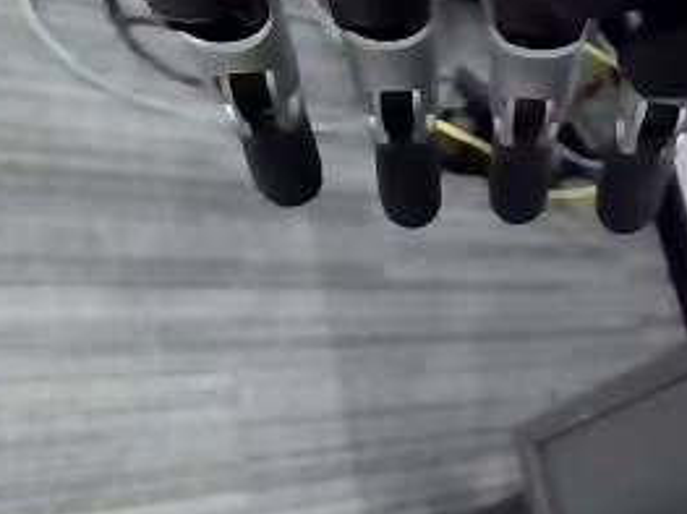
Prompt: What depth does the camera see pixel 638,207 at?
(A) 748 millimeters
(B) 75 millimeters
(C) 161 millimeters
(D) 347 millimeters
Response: C

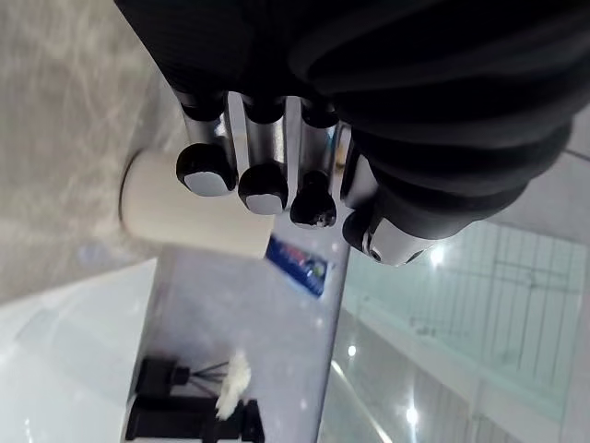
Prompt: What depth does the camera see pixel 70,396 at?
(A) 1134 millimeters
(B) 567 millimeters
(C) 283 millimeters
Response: C

